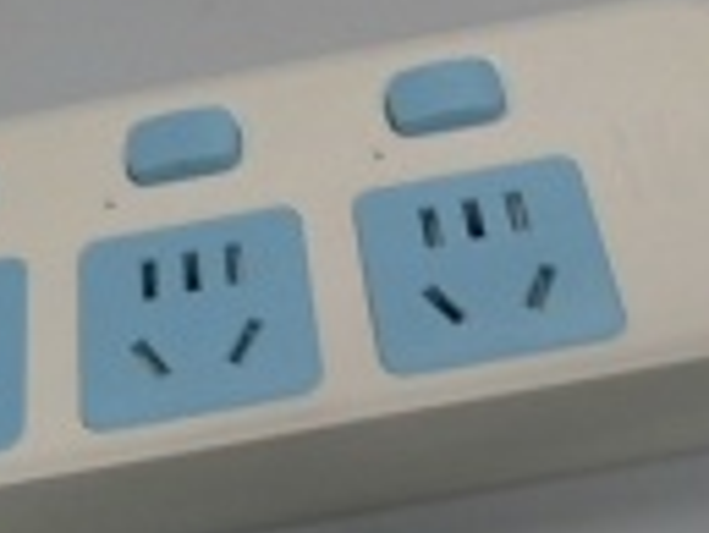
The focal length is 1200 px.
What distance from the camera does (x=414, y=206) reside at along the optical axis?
7.06 inches

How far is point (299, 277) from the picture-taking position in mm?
174

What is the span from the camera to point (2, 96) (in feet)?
0.82

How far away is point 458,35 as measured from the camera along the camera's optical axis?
0.20 metres

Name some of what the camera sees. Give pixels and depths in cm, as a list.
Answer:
- blue switches (184, 145): 19.1 cm
- power strip (294, 277): 17.4 cm

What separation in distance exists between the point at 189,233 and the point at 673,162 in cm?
7.3

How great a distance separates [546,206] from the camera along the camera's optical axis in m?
0.18

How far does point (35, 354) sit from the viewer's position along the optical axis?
17.2 centimetres

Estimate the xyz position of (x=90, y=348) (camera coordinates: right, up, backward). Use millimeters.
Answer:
(-38, -12, -171)

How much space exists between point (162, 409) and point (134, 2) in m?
0.13

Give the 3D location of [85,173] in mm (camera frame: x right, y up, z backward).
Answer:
(-42, 14, -193)

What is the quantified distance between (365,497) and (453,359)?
0.03 m

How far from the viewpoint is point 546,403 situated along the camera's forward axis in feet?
0.53

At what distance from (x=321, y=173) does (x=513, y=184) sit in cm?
2.9

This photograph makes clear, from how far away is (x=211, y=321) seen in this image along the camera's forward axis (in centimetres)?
17.2
